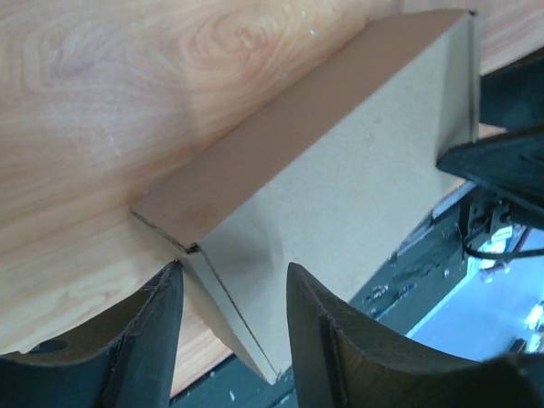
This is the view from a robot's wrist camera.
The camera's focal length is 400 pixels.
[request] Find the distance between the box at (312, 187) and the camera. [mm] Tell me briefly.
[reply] That's 156 mm.
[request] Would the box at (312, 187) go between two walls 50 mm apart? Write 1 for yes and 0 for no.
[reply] 0
